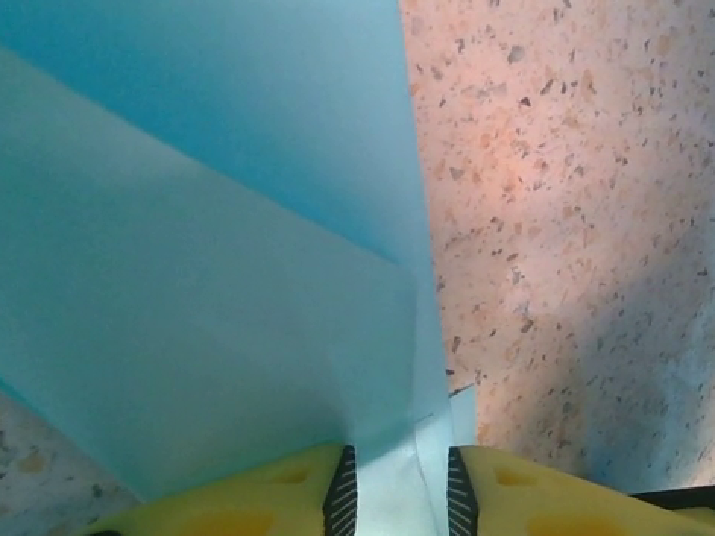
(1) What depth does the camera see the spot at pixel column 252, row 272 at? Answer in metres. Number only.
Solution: 0.077
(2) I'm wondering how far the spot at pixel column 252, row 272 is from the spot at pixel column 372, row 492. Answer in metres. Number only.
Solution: 0.047
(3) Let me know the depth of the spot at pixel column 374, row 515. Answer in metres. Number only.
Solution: 0.102
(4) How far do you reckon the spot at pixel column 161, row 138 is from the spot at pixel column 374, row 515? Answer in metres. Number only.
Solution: 0.072
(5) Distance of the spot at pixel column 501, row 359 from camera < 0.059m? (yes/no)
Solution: No
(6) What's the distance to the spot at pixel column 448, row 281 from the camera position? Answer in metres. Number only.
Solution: 0.099
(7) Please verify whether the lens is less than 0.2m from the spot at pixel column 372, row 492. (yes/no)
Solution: Yes
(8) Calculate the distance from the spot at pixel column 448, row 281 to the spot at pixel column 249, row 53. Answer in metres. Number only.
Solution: 0.049
